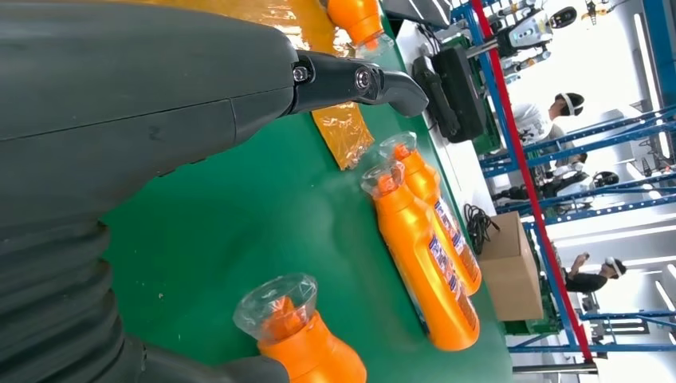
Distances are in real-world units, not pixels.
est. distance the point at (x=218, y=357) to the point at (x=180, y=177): 126 mm.
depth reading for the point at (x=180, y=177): 240 mm.
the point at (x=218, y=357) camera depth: 232 mm.
